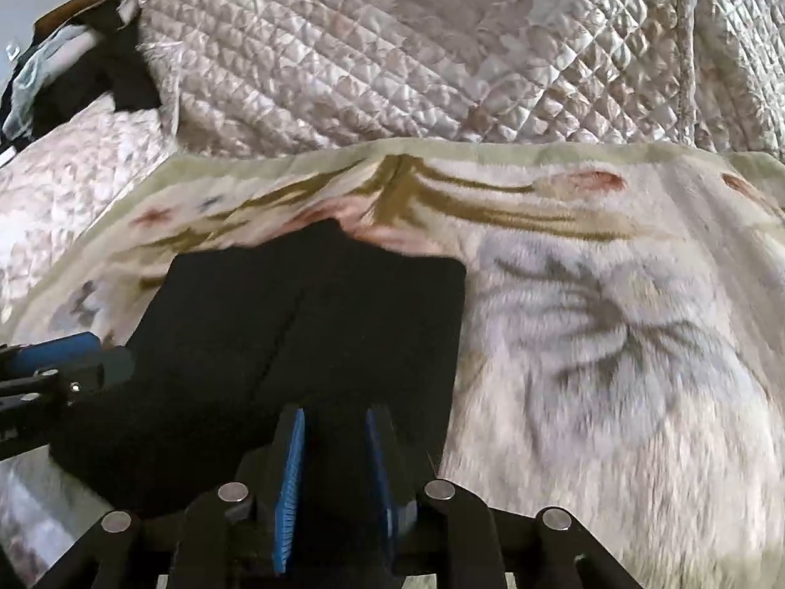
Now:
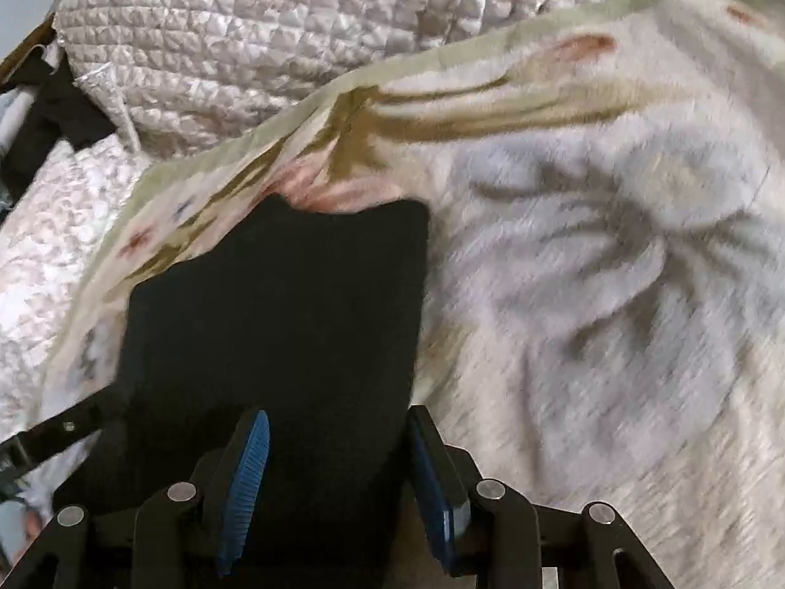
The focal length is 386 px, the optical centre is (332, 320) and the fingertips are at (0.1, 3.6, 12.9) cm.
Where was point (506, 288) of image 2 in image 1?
[518, 334]
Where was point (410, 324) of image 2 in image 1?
[452, 346]
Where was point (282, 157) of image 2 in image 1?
[328, 190]
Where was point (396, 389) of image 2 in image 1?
[439, 388]
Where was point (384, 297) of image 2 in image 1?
[432, 318]
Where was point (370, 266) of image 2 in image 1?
[422, 295]
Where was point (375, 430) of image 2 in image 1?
[414, 424]
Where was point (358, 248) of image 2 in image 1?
[411, 280]
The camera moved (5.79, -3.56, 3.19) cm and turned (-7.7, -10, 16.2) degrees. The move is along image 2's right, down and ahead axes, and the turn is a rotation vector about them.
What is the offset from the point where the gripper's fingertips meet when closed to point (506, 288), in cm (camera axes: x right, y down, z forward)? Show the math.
Match in image 1: (518, 334)
Lens distortion: too large to triangulate
Depth ≈ 13.1 cm
Right of the camera ≈ 6.4 cm
Down from the camera ≈ -1.2 cm
Offset = (right, down, depth) - fingertips = (6.4, -1.2, 13.1) - (0.1, 3.6, 12.9) = (6.3, -4.8, 0.2) cm
Would closing now pinch that exact spot? no
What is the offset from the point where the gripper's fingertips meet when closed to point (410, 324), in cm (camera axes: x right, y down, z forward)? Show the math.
Match in image 1: (452, 346)
Lens distortion: small
Corrected for the turn = (452, 346) rotated by (7.7, 10, -16.2) degrees = (526, 247)
Parallax in x = 526 - 410 = 116 px
Pixels from centre = 526 - 332 = 194 px
Depth = (focal length * move right - pixels from centre * move ahead) / parallax = (386 * 5.79 - 194 * 3.19) / 116 = (2234.94 - 618.86) / 116 = 1616.08 / 116 = 13.9 cm
Right of the camera = (x - centre x) * depth / focal length = (410 - 332) * 13.9 / 386 = 2.8 cm
Down from the camera = (y - centre y) * depth / focal length = (324 - 320) * 13.9 / 386 = 0.1 cm
Offset = (right, down, depth) - fingertips = (2.8, 0.1, 13.9) - (0.1, 3.6, 12.9) = (2.7, -3.5, 1.0) cm
Would closing now pinch that exact spot? no
